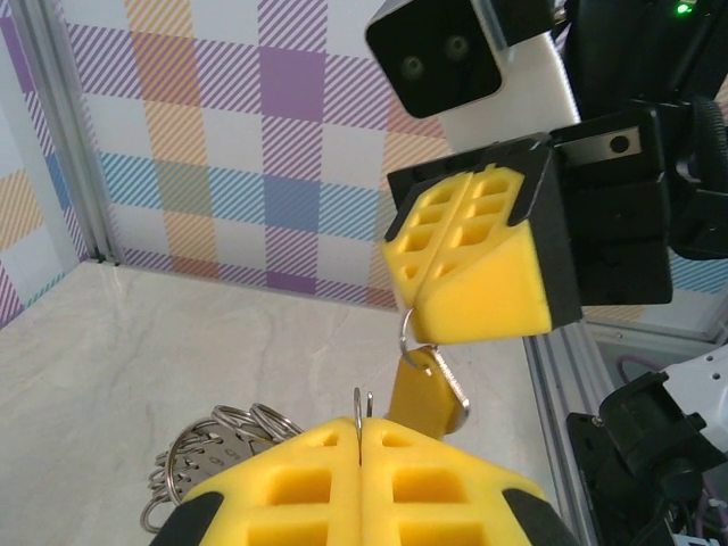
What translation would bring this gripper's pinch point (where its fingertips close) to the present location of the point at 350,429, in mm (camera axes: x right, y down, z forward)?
(-2, -6, -9)

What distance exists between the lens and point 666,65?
0.190 metres

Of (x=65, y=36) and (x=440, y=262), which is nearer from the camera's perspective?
(x=440, y=262)

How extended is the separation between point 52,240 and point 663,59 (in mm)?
778

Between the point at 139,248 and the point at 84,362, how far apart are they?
285 mm

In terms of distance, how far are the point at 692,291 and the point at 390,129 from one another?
20.37 inches

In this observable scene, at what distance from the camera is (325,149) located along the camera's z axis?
25.11 inches

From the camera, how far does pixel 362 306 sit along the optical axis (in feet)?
2.302

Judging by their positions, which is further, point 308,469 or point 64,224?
point 64,224

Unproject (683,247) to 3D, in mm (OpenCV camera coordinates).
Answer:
(168, -14, 228)

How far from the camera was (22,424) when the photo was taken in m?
0.478

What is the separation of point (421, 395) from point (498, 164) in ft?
0.269

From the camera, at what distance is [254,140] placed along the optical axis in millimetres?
646

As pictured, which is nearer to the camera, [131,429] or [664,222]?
[664,222]

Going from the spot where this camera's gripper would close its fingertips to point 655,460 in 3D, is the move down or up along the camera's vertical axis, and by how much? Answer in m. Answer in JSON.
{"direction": "down", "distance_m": 0.120}

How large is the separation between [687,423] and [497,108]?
1.117 ft

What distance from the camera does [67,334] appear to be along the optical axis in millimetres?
590

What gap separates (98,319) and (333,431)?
25.43 inches

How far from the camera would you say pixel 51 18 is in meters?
0.579

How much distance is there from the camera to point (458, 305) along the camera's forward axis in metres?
0.121

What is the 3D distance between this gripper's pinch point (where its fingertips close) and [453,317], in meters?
0.045

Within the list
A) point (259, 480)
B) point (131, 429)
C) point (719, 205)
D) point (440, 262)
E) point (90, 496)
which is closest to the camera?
point (259, 480)

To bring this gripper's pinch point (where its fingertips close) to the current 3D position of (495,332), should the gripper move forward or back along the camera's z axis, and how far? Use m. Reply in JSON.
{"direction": "forward", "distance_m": 0.032}

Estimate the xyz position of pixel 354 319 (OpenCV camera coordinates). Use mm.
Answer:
(-5, 66, 667)

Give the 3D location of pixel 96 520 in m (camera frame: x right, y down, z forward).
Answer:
(-0.240, 0.226, 0.405)

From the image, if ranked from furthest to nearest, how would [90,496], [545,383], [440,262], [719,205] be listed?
[545,383] > [90,496] > [719,205] > [440,262]

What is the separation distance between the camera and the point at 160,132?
0.661 metres
